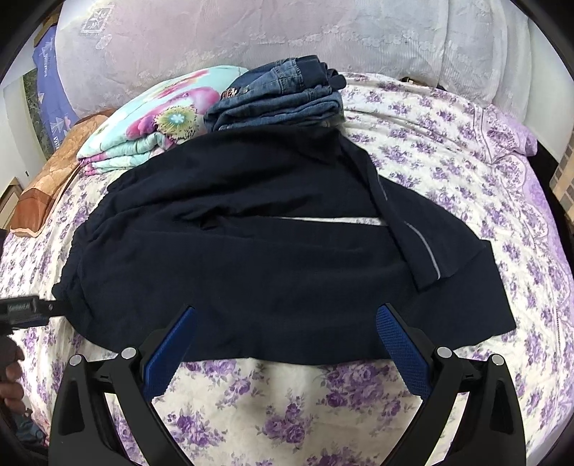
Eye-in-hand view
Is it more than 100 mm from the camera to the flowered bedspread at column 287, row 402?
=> Yes.
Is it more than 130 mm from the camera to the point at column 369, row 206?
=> Yes.
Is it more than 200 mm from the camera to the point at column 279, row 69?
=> Yes.
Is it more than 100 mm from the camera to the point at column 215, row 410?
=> Yes.
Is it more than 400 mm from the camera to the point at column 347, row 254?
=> No.
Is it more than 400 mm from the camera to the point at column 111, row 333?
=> No.
